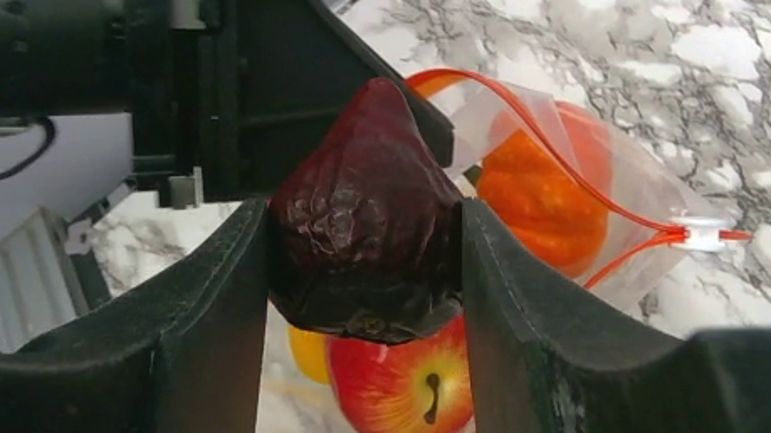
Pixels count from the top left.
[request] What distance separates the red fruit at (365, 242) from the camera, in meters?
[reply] The camera is 0.131 meters from the red fruit at (365, 242).
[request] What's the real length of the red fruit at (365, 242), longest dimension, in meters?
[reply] 0.059 meters.
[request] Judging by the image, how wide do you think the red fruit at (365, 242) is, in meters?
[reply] Maybe 0.039 meters.
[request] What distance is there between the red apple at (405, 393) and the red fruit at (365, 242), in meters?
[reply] It's about 0.148 meters.
